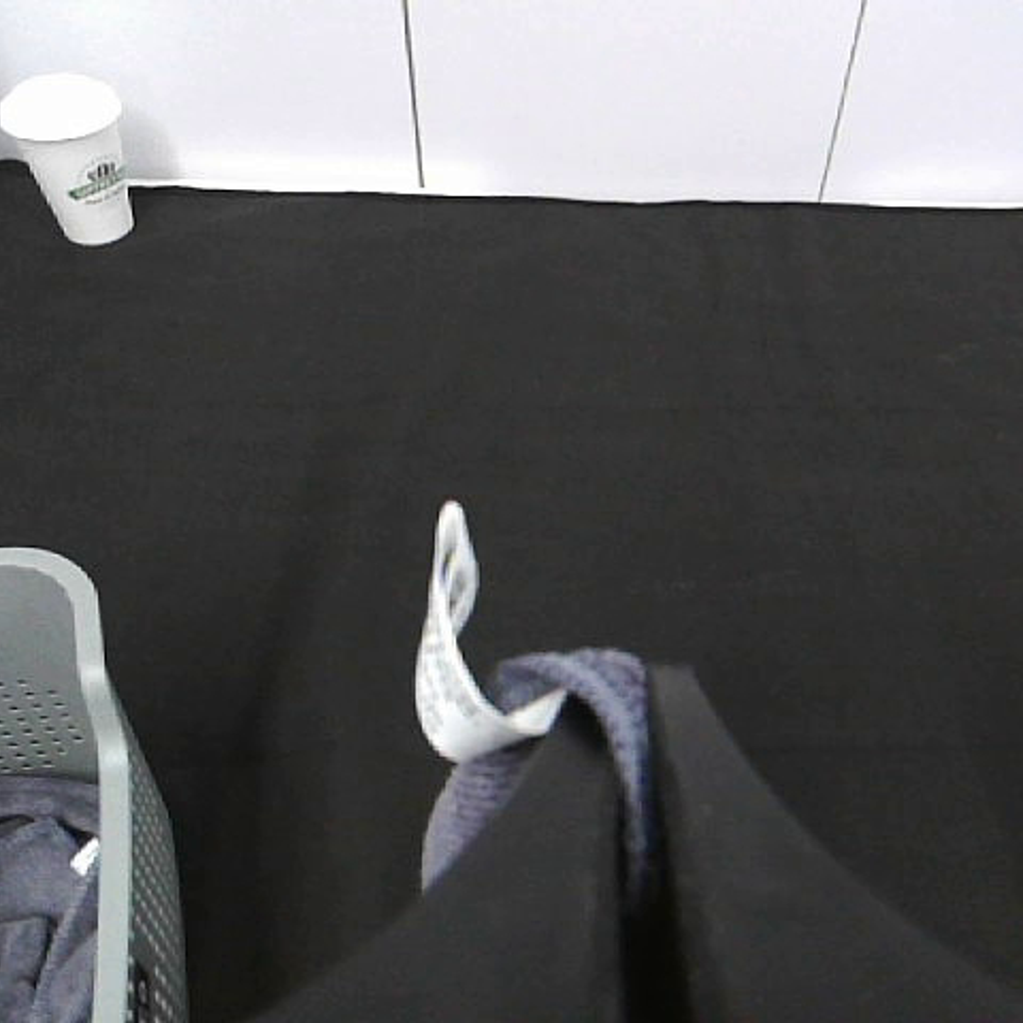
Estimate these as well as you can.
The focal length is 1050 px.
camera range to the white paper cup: 90.1 cm
